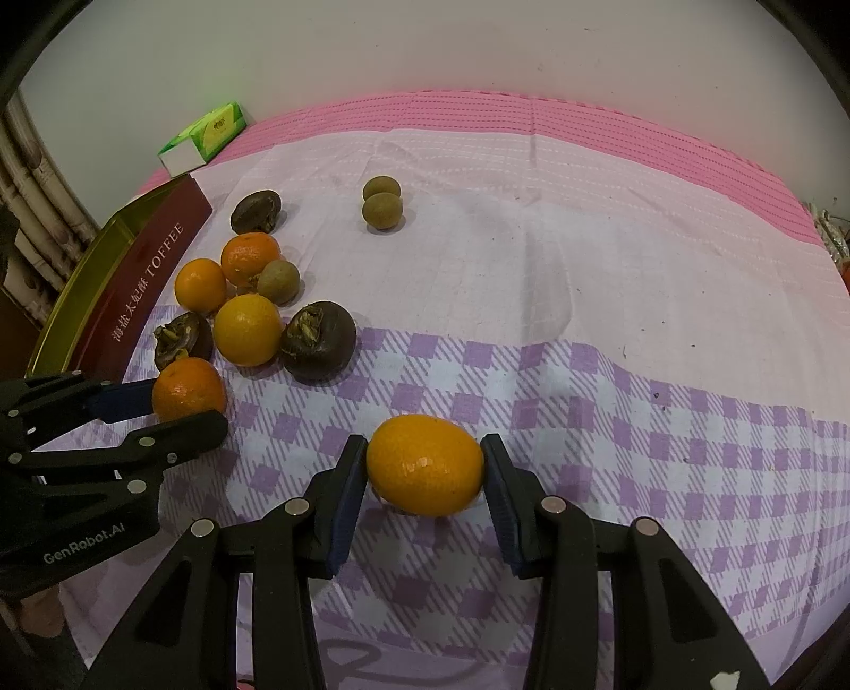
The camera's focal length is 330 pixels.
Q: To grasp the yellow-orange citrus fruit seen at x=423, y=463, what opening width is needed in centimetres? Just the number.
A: 3.9
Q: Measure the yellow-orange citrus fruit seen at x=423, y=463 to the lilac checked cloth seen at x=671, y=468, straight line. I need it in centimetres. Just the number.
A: 11.3
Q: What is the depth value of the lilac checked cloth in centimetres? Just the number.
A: 10.9
